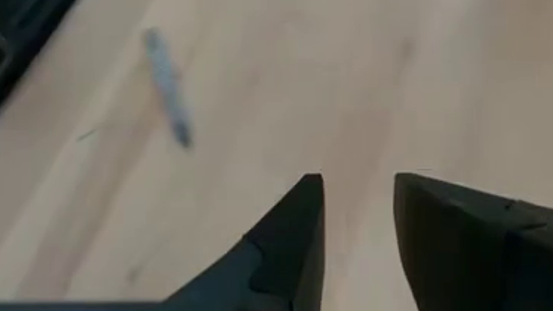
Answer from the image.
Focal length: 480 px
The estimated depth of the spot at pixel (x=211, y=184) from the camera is 30.9 centimetres.
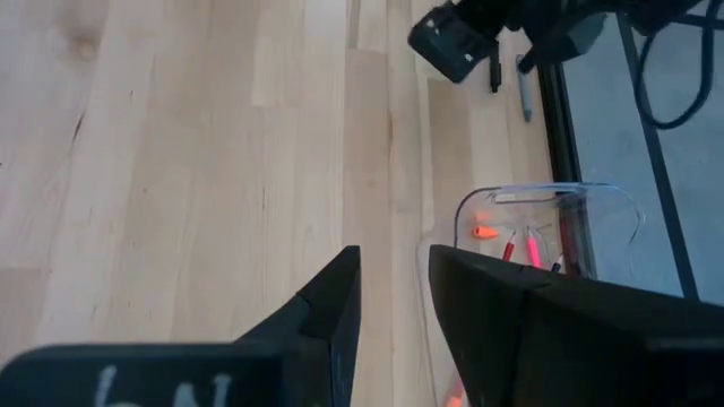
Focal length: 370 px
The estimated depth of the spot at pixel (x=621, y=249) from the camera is 40.1 centimetres.
